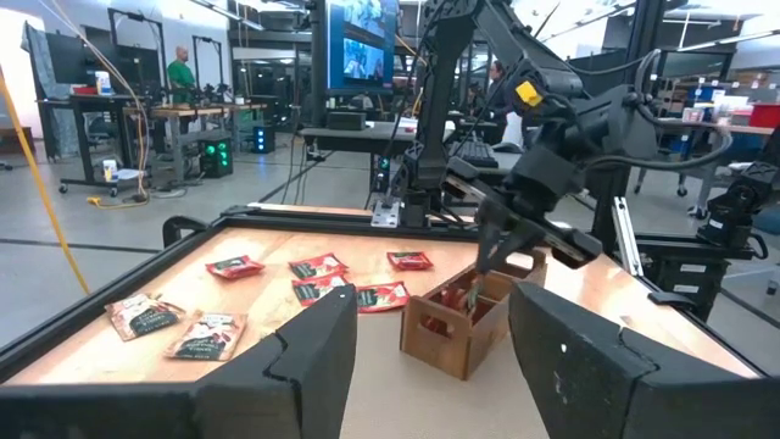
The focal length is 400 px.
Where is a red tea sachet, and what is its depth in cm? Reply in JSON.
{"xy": [323, 266], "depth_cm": 61.4}
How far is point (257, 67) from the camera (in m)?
4.88
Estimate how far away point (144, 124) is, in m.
3.92
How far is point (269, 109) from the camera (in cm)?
506.6
